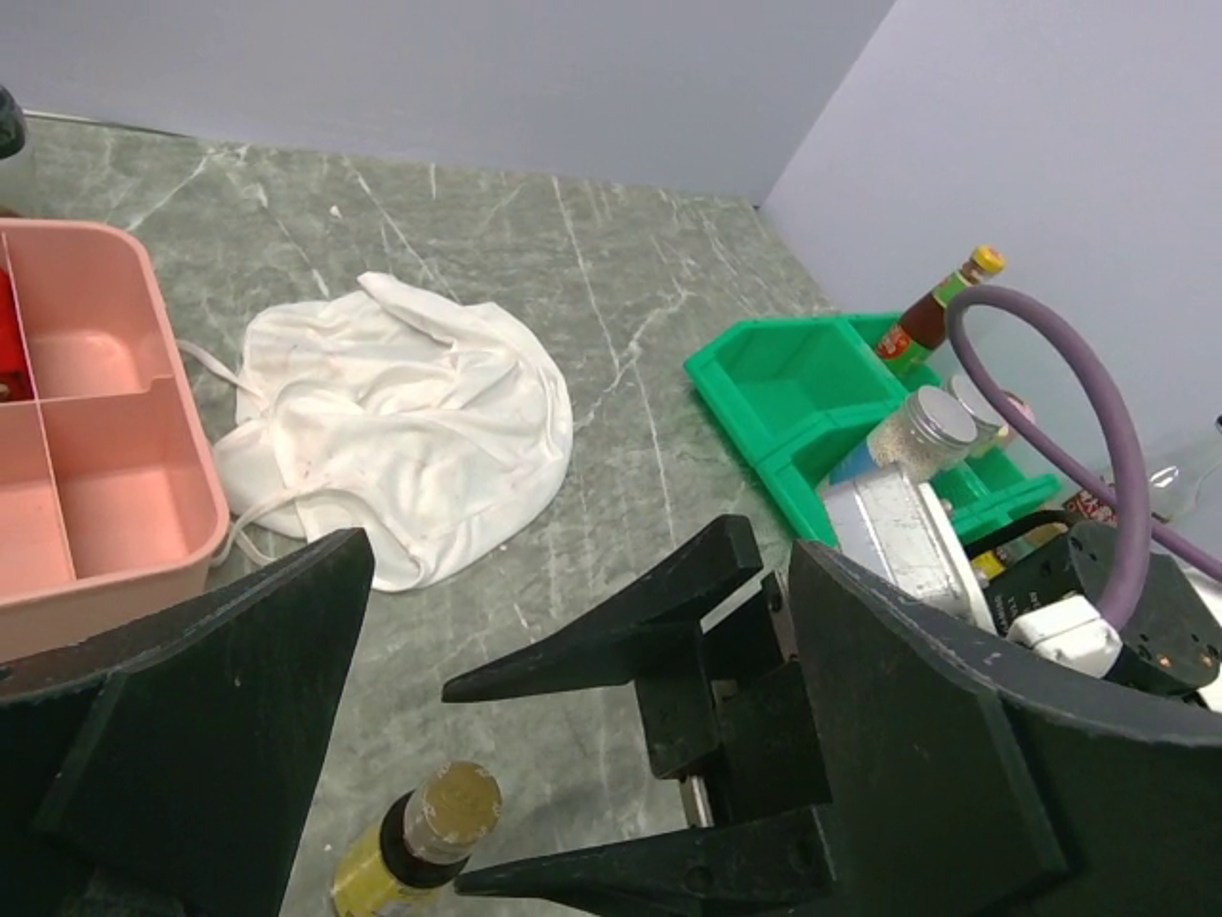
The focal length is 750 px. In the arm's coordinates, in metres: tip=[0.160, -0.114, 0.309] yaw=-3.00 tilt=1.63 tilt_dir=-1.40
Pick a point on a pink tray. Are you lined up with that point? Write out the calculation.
Pink tray: pixel (111, 501)
Where the gripper would land if lowered vertically: (356, 853)
Gap right in the image ≈ -0.166 m
Gap up in the image ≈ 0.176 m
Image right, in the arm's axes = (cos(yaw), sin(yaw)) = (cos(-3.00), sin(-3.00)) = (-0.990, -0.141)
Image up, in the arm's axes = (-sin(yaw), cos(yaw)) = (0.141, -0.990)
Move = gap right · image right + gap up · image up = -0.166 · (-0.990, -0.141) + 0.176 · (0.141, -0.990) = (0.189, -0.151) m
Target = tip + move = (0.160, -0.114) + (0.189, -0.151) = (0.349, -0.265) m
Length of the move = √(0.189² + (-0.151)²) = 0.242 m
Lined up (within 0.02 m)? 0.242 ≥ 0.02, so no
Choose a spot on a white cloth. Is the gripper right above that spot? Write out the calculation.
White cloth: pixel (405, 415)
Where the gripper would land if lowered vertically: (356, 853)
Gap right in the image ≈ -0.027 m, after correcting for the viewing angle (in raw pixels, the point is right of the landing spot)
Gap up in the image ≈ 0.278 m
Image right, in the arm's axes = (cos(yaw), sin(yaw)) = (cos(-3.00), sin(-3.00)) = (-0.990, -0.141)
Image up, in the arm's axes = (-sin(yaw), cos(yaw)) = (0.141, -0.990)
Move = gap right · image right + gap up · image up = -0.027 · (-0.990, -0.141) + 0.278 · (0.141, -0.990) = (0.066, -0.271) m
Target = tip + move = (0.160, -0.114) + (0.066, -0.271) = (0.226, -0.385) m
Length of the move = √(0.066² + (-0.271)²) = 0.279 m
Lined up (within 0.02 m)? 0.279 ≥ 0.02, so no
